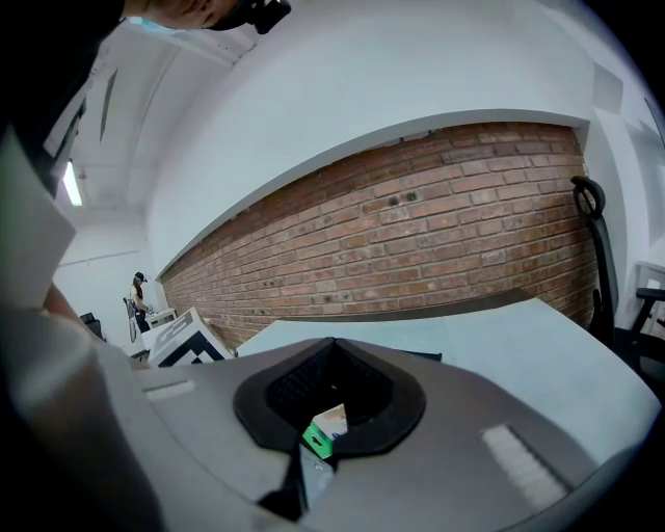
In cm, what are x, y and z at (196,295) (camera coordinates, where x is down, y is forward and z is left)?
(36.6, 142.0, 156.5)

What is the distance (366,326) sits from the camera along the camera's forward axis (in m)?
0.569

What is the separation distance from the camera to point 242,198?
67.6cm

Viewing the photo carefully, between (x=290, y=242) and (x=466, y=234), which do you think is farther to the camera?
(x=290, y=242)

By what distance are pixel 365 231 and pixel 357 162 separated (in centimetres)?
28.9

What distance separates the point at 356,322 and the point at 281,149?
2.590ft

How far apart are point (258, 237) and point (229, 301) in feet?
2.224

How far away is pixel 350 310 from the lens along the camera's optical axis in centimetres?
70.7

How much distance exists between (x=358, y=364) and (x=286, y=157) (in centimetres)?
70.2

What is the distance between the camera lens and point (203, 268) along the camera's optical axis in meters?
1.225

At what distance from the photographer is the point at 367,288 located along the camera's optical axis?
0.659 m

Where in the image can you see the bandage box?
(323, 427)

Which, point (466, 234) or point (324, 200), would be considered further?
point (324, 200)

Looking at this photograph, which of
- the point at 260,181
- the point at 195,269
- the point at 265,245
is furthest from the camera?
the point at 195,269

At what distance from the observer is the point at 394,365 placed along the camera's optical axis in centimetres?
6.9

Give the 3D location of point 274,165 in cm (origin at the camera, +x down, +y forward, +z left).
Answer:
(-41.0, 57.1, 25.2)

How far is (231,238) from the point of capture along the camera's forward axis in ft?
3.153

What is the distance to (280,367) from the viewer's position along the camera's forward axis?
0.213 feet
